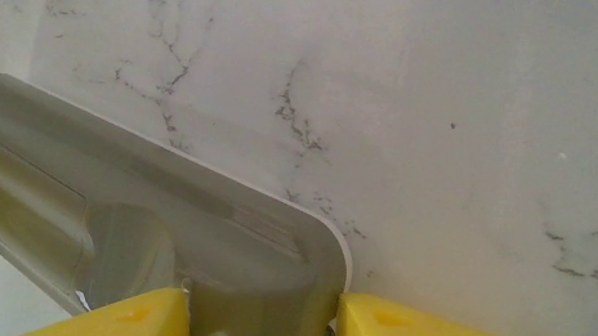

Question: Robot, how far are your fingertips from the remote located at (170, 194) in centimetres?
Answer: 3.0

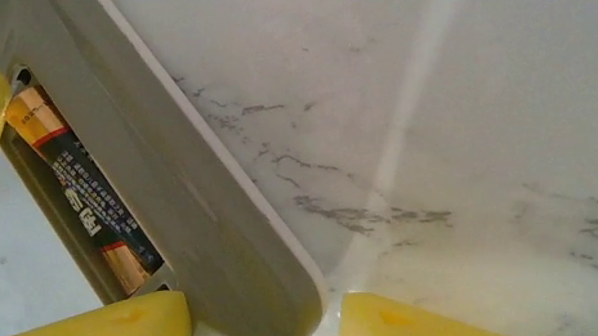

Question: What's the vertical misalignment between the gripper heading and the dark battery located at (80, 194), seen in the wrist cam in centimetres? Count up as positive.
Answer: +1.5

